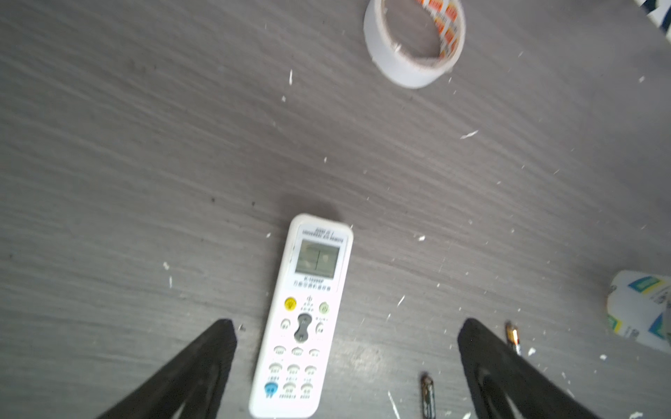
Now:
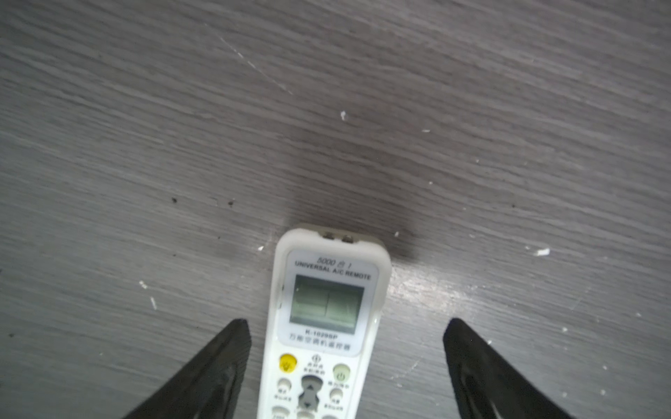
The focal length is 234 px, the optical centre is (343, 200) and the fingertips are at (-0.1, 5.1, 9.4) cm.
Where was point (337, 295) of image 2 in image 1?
[324, 253]
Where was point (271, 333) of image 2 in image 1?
[281, 282]
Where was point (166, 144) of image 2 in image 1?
[217, 163]
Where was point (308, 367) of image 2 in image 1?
[303, 307]
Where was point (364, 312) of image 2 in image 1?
[339, 263]
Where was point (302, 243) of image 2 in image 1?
[308, 219]
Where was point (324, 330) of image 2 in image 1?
[315, 276]
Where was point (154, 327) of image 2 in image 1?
[164, 306]
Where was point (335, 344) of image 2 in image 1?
[321, 287]
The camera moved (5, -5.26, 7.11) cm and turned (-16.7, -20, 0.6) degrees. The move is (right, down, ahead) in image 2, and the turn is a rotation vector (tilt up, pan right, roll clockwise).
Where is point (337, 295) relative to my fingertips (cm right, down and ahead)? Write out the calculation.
In image 1: (324, 253)
Lens distortion: small
With the camera's turn undone = (324, 253) rotated by (16.7, 20, -0.6) degrees = (408, 184)
Disparity in y = 184 − 295 = -111 px
Pixels from centre = 184 − 200 = -16 px
Depth = (focal length × move down − pixels from centre × move ahead) ÷ disparity = (234 × (-5.26) − (-16) × 7.11) ÷ (-111) = (-1230.84 − (-113.76)) ÷ (-111) = -1117.08 ÷ (-111) = 10.1 cm
Right of the camera ≈ -0.3 cm
Down from the camera ≈ 3.8 cm
From the fingertips = (right, down, depth) − fingertips = (-0.3, 3.8, 10.1) − (-0.1, 5.1, 9.4) = (-0.2, -1.3, 0.7) cm
Between the fingers? maybe
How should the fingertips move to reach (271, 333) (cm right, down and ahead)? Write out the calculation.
In image 1: (281, 282)
Lens distortion: small
With the camera's turn undone = (281, 282) rotated by (16.7, 20, -0.6) degrees = (366, 209)
Disparity in y = 209 − 333 = -124 px
Pixels from centre = 209 − 200 = 9 px
Depth = (focal length × move down − pixels from centre × move ahead) ÷ disparity = (234 × (-5.26) − 9 × 7.11) ÷ (-124) = (-1230.84 − 63.99) ÷ (-124) = -1294.83 ÷ (-124) = 10.4 cm
Right of the camera ≈ -3.2 cm
Down from the camera ≈ 5.5 cm
From the fingertips = (right, down, depth) − fingertips = (-3.2, 5.5, 10.4) − (-0.1, 5.1, 9.4) = (-3.1, 0.4, 1.0) cm
Between the fingers? maybe
